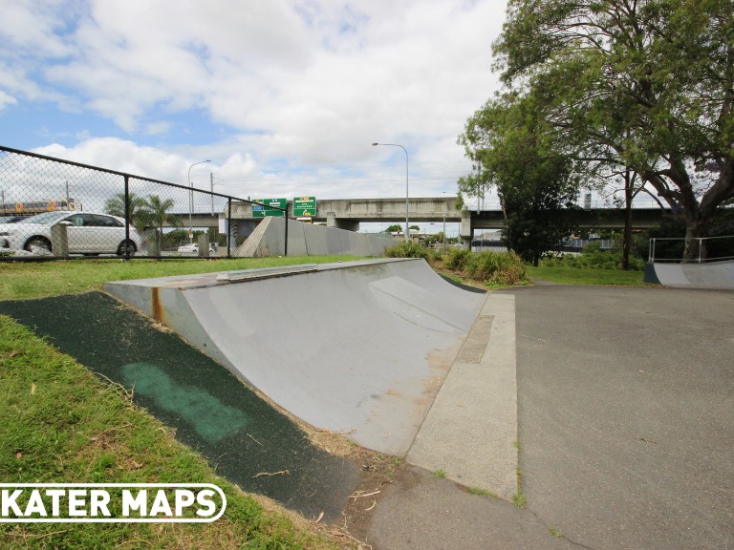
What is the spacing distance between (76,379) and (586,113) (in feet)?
63.0

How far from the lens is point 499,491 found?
2.67 m

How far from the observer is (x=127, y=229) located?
7.18 m

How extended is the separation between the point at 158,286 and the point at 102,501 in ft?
7.31

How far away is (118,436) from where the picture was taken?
2.28 metres

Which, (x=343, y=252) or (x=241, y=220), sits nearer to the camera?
(x=241, y=220)

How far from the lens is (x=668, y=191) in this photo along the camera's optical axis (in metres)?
20.9

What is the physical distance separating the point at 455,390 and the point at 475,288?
11.0m

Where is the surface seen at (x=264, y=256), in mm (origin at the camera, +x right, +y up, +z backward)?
(-3495, 631, -13293)

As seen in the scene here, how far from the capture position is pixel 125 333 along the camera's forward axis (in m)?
3.32

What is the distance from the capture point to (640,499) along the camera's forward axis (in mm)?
2612

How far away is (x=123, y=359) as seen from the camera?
9.76 ft

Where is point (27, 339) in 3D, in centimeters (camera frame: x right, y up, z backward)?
(-254, -48, -287)

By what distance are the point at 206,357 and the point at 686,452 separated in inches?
157

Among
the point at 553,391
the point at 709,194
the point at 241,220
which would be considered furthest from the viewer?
the point at 709,194

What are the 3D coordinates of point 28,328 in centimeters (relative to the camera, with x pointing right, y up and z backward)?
(-266, -42, -302)

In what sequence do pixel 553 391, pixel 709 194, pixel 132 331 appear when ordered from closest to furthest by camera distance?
pixel 132 331 < pixel 553 391 < pixel 709 194

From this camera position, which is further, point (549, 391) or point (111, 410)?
point (549, 391)

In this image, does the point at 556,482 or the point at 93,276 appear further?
the point at 93,276

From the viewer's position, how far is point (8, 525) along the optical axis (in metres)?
1.73

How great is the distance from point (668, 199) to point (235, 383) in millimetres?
25539

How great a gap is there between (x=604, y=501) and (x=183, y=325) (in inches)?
137

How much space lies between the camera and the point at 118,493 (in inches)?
77.7
